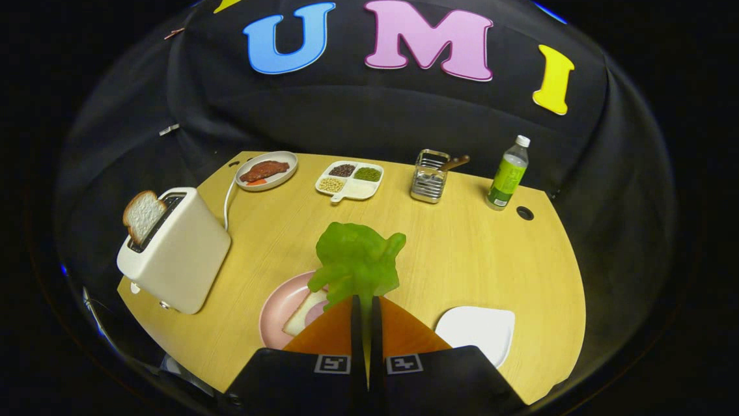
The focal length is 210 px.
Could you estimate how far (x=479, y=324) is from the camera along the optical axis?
9.90 inches

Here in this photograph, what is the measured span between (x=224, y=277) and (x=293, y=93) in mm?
629

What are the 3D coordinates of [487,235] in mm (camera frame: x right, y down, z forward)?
(256, 68, 411)

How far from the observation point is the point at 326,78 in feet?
1.70

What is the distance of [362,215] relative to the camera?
45.8 centimetres

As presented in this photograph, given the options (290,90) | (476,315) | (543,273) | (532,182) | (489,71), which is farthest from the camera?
(532,182)

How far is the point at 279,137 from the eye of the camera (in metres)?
0.70

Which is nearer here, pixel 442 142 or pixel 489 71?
pixel 489 71

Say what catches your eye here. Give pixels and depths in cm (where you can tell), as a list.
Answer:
- leafy greens (357, 262)
- white toaster (174, 251)
- pink plate (275, 312): 25.6 cm
- white tray (477, 332): 24.1 cm
- green bottle (508, 174): 40.6 cm
- metal wire holder (429, 177)

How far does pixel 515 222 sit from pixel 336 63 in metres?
0.69

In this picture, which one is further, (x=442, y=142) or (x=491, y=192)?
(x=442, y=142)

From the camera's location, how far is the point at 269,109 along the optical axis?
0.62m

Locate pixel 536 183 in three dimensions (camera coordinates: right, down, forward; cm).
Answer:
(66.1, -11.6, 65.4)

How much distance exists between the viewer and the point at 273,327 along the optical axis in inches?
9.30

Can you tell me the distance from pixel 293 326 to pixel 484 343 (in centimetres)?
28.2

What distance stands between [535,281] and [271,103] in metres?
0.94

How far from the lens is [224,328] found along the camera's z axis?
0.24 meters

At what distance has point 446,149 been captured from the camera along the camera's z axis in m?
0.64
